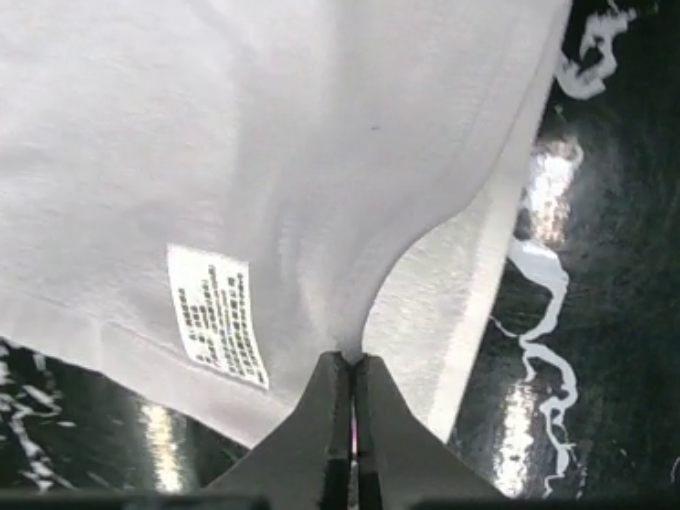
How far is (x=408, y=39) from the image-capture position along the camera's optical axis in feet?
0.596

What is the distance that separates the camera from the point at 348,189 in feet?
0.666

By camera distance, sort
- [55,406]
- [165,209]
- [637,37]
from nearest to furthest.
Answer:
1. [637,37]
2. [165,209]
3. [55,406]

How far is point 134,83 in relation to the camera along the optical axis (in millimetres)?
210

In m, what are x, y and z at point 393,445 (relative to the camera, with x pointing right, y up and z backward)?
(0.007, -0.025, -0.094)

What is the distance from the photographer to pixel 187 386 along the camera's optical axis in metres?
0.261

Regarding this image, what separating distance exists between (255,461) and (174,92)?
0.143 metres

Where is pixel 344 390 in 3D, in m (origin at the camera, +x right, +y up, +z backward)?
(0.001, -0.023, -0.120)

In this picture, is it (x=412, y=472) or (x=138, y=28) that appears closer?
(x=412, y=472)

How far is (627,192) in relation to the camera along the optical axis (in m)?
0.189

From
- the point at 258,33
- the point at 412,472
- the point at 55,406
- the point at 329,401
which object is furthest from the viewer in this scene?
the point at 55,406

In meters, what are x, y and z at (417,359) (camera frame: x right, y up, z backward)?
(0.026, -0.034, -0.234)

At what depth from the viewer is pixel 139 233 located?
0.766 ft

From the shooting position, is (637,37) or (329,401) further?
(637,37)

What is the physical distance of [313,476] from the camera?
83 mm

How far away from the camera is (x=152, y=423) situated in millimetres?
291

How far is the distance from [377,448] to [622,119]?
125mm

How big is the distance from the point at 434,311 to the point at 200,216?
7.9 centimetres

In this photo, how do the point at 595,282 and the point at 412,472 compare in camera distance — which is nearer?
the point at 412,472

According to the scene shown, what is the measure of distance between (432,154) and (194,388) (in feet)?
0.417

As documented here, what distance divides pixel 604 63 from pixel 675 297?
71 mm

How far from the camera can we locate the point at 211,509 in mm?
34

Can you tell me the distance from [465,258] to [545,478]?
0.305 feet
